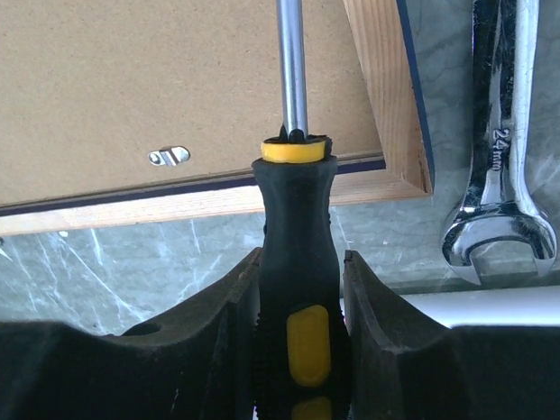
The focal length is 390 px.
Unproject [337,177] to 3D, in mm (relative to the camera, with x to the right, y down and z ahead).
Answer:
(23, -13, 153)

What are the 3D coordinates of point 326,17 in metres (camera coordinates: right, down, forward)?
(0.016, -0.066, 0.132)

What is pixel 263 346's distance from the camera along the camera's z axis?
111 millimetres

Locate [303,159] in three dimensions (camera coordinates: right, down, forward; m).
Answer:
(0.006, -0.013, 0.100)

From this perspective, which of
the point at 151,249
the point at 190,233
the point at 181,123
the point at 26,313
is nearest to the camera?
the point at 181,123

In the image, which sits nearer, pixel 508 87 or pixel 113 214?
pixel 508 87

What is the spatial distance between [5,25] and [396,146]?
166mm

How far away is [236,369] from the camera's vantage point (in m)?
0.090

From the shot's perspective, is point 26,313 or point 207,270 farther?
point 26,313

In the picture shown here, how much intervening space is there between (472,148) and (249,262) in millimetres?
92

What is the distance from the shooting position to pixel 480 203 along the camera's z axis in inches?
5.97

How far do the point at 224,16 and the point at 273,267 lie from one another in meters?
0.092

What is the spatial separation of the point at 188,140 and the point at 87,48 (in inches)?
2.07

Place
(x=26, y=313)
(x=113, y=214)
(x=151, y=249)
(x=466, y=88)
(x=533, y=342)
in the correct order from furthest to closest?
(x=26, y=313), (x=151, y=249), (x=113, y=214), (x=466, y=88), (x=533, y=342)

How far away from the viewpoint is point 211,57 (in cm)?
15.2

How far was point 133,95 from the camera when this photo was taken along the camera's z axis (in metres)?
0.175

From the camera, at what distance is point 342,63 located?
0.461ft

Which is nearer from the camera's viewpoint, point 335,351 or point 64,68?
point 335,351

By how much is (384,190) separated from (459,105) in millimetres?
41

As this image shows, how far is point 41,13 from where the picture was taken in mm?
162

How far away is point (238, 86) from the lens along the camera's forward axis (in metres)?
0.157

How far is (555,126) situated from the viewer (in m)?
0.128

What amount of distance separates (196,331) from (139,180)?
15.4cm
